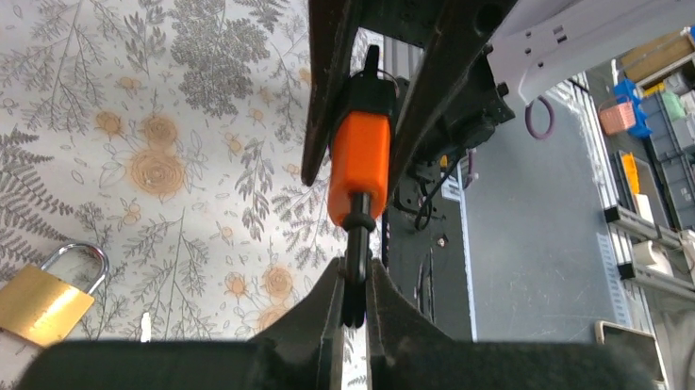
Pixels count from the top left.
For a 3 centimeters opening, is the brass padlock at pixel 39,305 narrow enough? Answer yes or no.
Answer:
no
